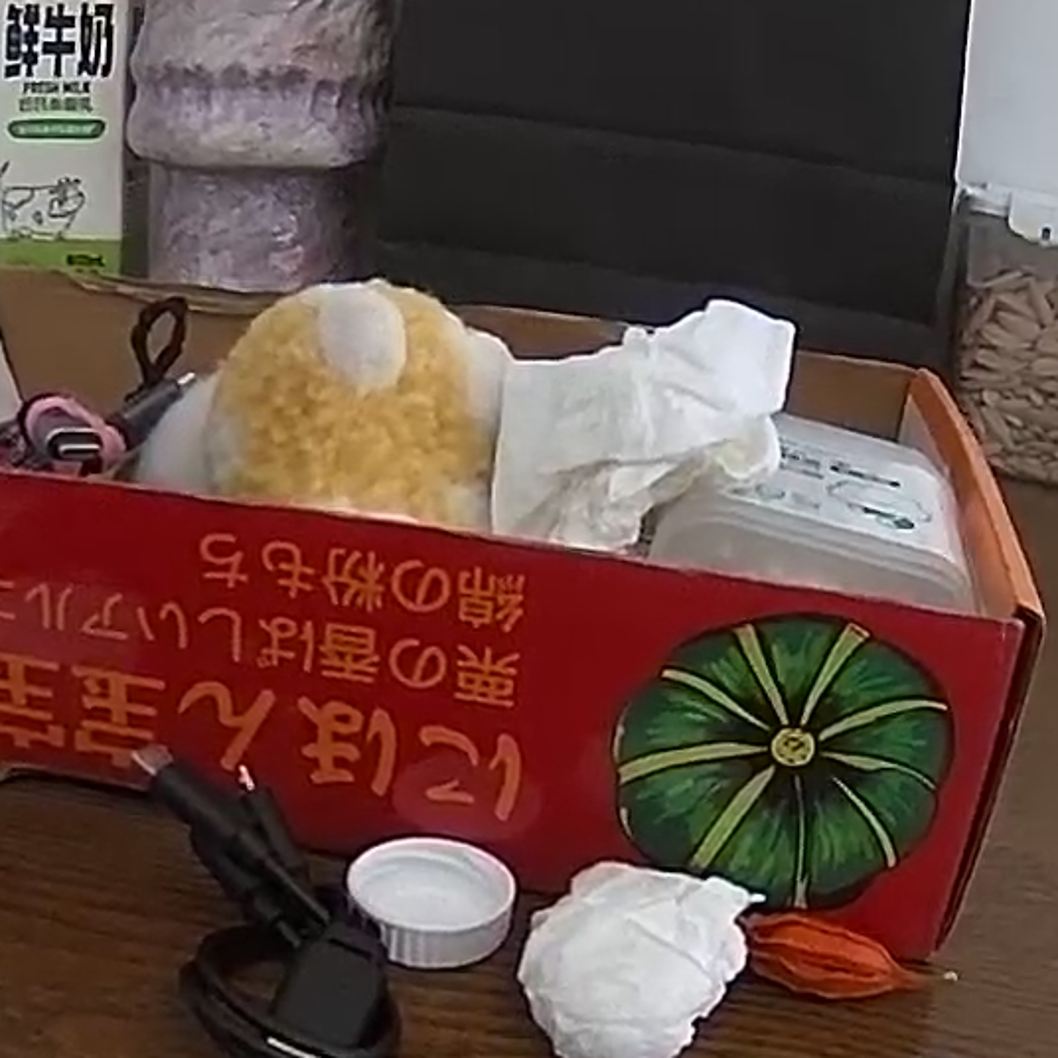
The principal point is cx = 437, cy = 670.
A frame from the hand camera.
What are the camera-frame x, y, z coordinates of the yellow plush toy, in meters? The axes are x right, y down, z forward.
(-0.010, -0.064, 0.285)
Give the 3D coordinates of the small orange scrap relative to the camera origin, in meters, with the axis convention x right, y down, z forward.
(0.070, 0.040, 0.253)
